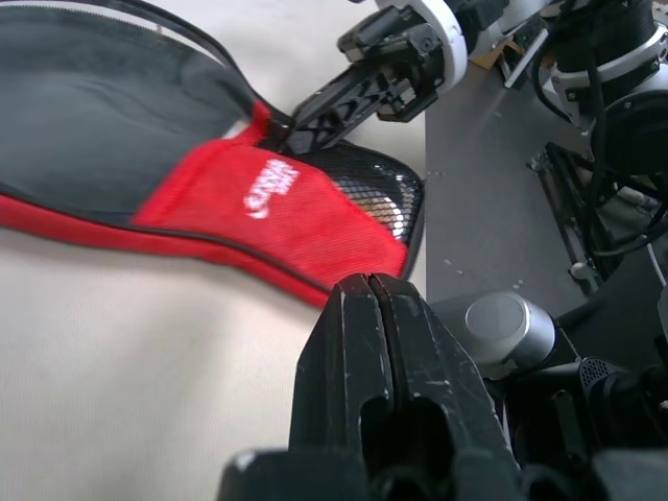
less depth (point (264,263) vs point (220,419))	point (220,419)
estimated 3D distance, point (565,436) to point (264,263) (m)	0.273
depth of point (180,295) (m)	0.187
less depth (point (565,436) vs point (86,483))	point (86,483)
